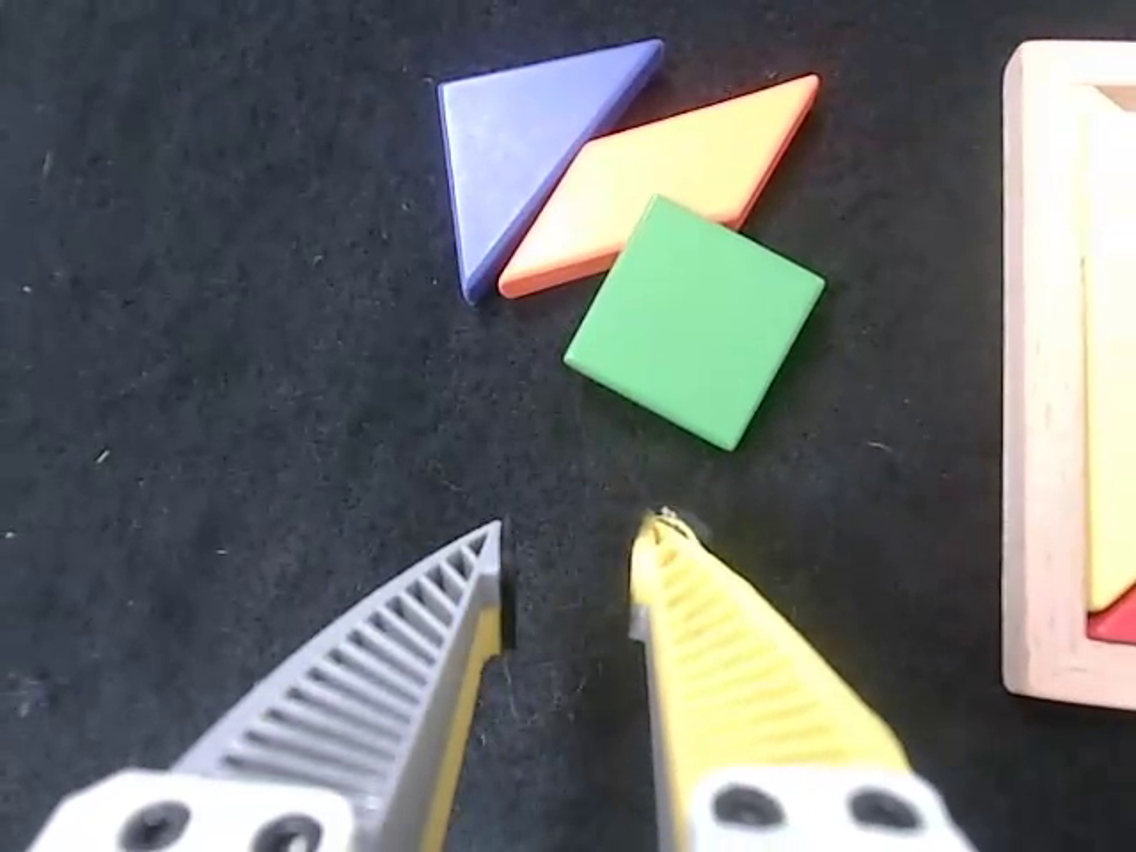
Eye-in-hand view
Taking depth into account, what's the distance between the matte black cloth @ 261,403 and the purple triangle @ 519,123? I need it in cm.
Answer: about 7.6 cm
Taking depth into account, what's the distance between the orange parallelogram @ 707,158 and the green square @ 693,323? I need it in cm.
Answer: about 3.5 cm
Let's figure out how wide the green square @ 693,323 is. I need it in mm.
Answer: about 34 mm
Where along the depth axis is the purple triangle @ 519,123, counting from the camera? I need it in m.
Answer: about 0.160 m
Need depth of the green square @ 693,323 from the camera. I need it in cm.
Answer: about 14.4 cm
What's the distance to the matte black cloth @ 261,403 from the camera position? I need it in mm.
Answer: about 164 mm
